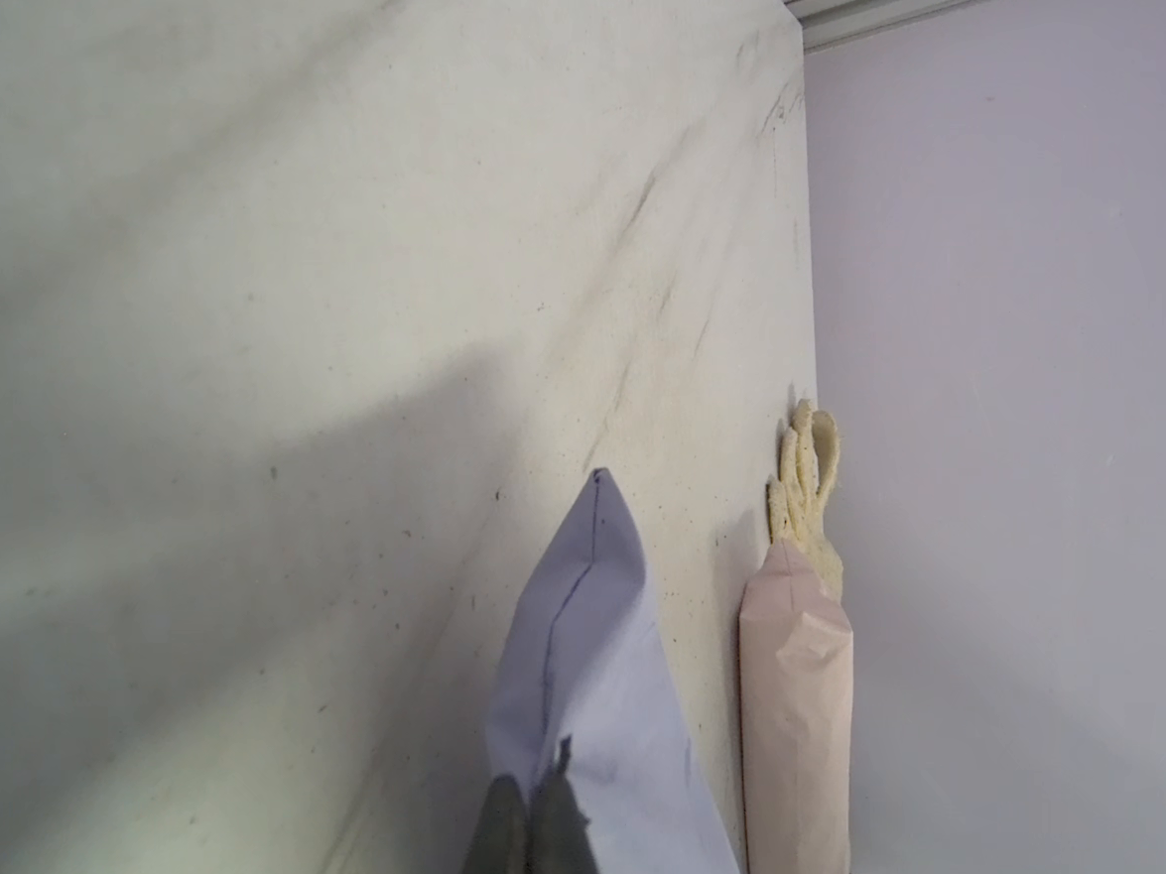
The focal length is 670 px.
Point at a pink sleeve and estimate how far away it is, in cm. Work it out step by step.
Position in the image: (797, 744)
Opposite edges: (742, 741), (849, 741)
Apparent size = 849 - 742 = 107 px
Physical size: about 4.9 cm
Distance from the camera = focal length * physical size / apparent size = 670 * 4.9 / 107 = 30.7 cm
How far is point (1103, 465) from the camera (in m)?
0.481
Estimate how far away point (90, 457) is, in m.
0.085
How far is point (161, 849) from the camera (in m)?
0.093
